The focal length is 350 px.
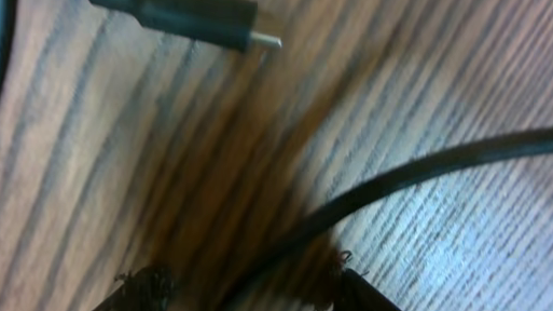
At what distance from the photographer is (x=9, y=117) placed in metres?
0.081

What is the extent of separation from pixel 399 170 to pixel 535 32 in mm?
44

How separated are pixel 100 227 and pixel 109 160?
19 mm

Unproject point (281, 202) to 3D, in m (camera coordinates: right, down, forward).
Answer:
(0.001, 0.012, 0.092)

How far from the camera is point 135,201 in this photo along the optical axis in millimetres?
89

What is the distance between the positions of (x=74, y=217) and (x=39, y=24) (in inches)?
1.91

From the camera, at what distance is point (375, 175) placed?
92mm

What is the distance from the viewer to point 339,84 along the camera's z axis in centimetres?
8.5

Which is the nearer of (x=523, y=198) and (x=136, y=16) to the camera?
(x=136, y=16)

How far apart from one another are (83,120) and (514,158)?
108 mm

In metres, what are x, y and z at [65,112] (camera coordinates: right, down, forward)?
(-0.052, -0.010, 0.082)

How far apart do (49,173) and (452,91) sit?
0.337 feet

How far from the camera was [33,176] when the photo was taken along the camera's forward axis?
0.282 feet

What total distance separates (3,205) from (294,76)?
83mm

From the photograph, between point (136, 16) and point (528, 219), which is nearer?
point (136, 16)

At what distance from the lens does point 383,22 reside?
3.21 inches

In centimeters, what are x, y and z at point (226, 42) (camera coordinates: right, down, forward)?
(-1.1, -2.4, 7.4)

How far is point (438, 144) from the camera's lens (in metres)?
0.090

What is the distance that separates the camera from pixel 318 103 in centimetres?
8.6

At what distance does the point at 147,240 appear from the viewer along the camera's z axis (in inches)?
3.65
